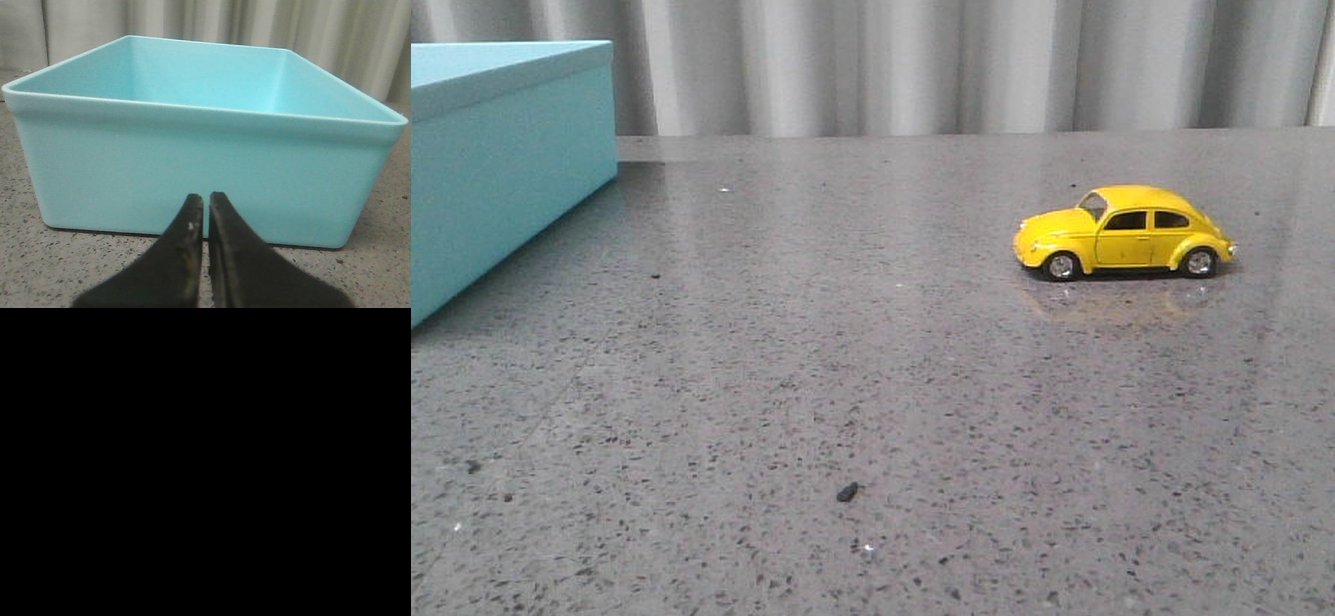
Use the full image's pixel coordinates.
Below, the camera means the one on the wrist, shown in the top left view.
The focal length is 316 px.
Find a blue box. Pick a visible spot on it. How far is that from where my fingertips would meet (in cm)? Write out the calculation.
Where the fingertips would meet: pixel (204, 231), depth ≈ 11.6 cm
Blue box: pixel (199, 154), depth ≈ 19.3 cm
Ahead = object depth - fingertip depth = 19.3 - 11.6 = 7.7 cm
Right of the fingertips ≈ -0.4 cm
Down from the fingertips ≈ -2.5 cm
Straight-line distance = √(ahead² + right² + down²) = √(7.7² + (-0.4)² + (-2.5)²) = 8.1 cm
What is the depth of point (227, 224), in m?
0.09
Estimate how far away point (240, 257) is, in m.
0.07
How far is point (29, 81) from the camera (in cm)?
20.9
